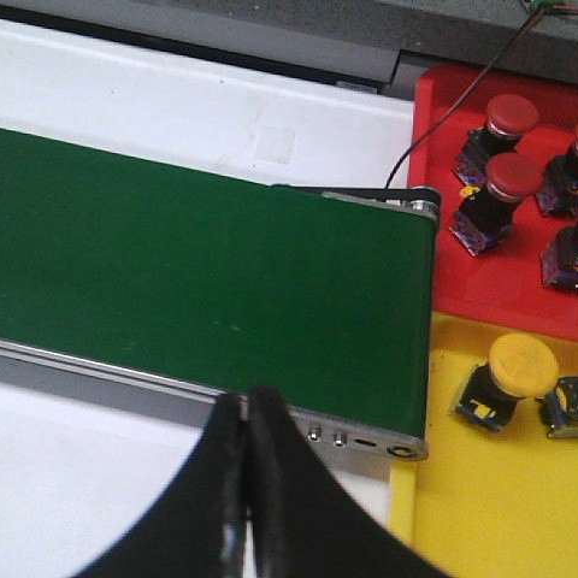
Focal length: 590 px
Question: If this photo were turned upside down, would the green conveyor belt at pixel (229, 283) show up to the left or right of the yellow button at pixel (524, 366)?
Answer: right

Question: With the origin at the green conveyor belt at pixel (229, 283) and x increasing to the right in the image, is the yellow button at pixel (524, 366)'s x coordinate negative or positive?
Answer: positive

